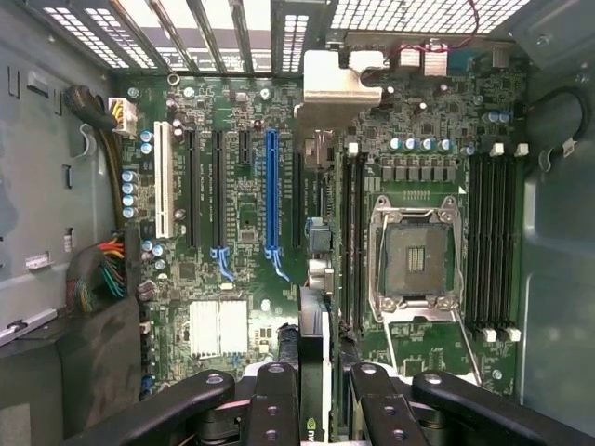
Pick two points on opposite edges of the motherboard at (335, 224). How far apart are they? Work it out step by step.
Physical size: about 31.4 cm
Edges: (127, 223), (519, 226)
Apparent size = sqrt((519 - 127)^2 + (226 - 223)^2) = 392 px
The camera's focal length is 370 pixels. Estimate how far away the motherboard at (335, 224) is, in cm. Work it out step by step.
Depth = focal length * physical size / apparent size = 370 * 31.4 / 392 = 29.6 cm
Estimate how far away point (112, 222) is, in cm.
27.5
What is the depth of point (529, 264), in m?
0.295
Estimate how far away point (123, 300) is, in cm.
24.2
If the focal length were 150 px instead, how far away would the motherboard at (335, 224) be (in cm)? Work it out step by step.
Depth = focal length * physical size / apparent size = 150 * 31.4 / 392 = 12.0 cm
